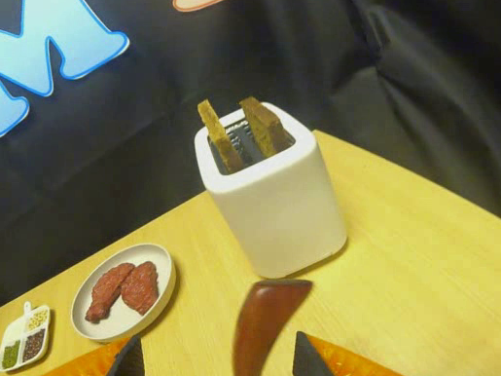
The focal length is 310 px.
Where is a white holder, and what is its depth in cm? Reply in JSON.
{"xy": [276, 204], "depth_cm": 28.5}
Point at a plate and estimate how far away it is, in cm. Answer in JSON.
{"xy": [125, 323], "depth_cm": 40.7}
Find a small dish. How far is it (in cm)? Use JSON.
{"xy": [25, 335], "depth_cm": 47.5}
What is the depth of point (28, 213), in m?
0.611
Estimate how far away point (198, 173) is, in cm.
66.3
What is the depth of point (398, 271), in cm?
27.4
